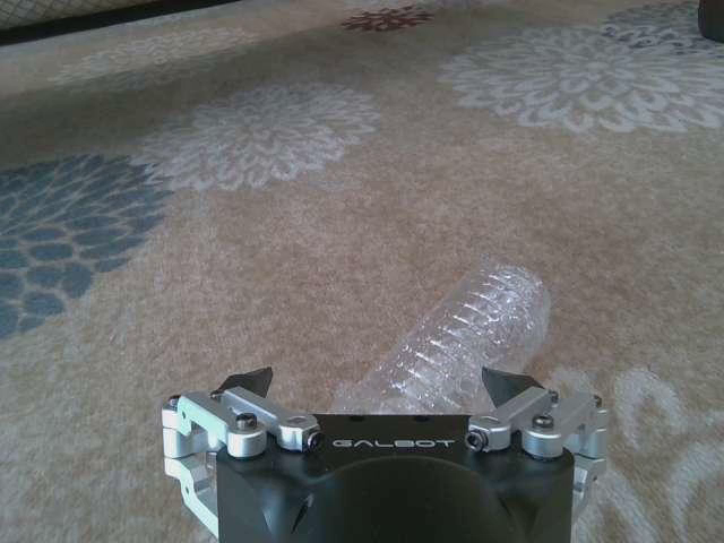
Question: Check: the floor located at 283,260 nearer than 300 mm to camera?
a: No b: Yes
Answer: a

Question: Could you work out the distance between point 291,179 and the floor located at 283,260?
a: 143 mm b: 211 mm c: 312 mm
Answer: a

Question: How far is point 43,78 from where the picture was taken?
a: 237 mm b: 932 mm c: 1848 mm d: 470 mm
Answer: b

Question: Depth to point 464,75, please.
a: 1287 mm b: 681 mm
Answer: b

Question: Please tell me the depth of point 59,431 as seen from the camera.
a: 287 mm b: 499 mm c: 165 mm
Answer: a

